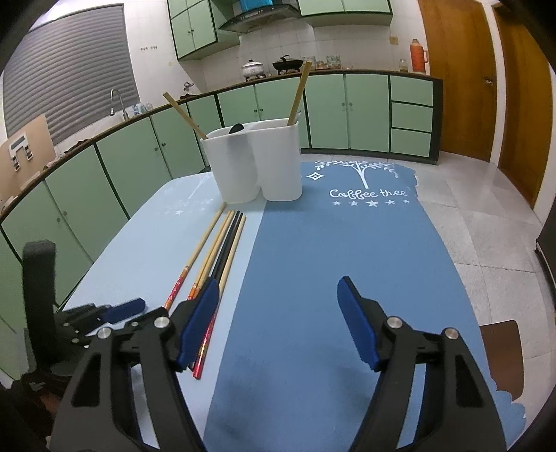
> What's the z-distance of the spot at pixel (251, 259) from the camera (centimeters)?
25.3 centimeters
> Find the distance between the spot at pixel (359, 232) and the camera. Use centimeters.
25.8 centimeters
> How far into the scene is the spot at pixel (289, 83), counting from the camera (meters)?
1.541 meters
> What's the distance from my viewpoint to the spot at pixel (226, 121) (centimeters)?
202.3 centimeters
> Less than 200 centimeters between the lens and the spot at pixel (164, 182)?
yes
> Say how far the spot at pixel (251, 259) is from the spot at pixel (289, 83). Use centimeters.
182.4 centimeters
